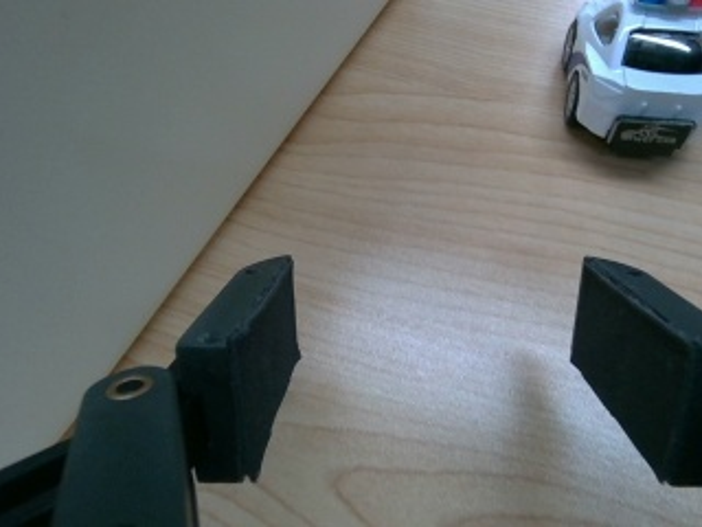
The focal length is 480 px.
how far away is the surface at (x=560, y=328) from the camera in this shot
Report lengths in m. Answer in JSON.
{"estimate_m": 0.124}
Which one's nearer, the surface at (x=617, y=385) or the surface at (x=551, y=385)? Answer in JSON.
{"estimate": "surface at (x=617, y=385)"}
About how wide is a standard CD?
A standard CD is about 12 centimetres across.
What depth would a depth sensor at the camera report for the surface at (x=428, y=159) (m)? Answer in JSON.
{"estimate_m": 0.156}
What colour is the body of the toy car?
The body of the toy car is white.
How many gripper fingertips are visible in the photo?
There are two gripper fingertips visible.
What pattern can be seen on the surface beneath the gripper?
The surface has a wood grain pattern.
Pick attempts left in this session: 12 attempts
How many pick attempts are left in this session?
There are 12 attempts left in this session.
Find the distance between the toy car at (x=646, y=71) and the camera. Report lengths in m. Answer in JSON.
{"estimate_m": 0.128}
